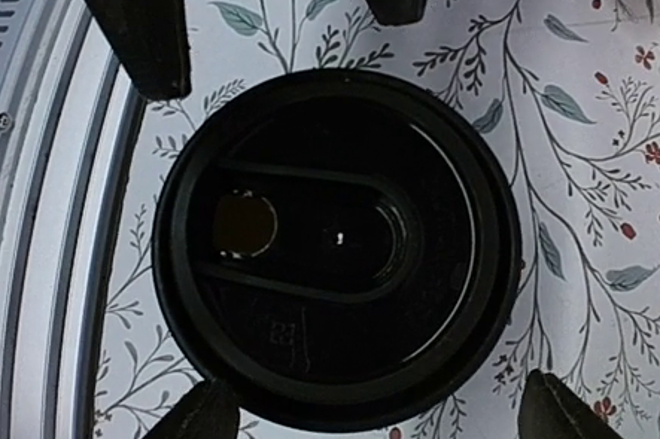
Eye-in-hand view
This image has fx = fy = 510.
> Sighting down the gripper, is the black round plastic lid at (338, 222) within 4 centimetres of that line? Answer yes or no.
yes
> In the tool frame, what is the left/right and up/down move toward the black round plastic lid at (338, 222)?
left: 0.8 centimetres / up: 2.6 centimetres
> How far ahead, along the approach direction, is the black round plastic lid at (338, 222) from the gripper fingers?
2.8 centimetres
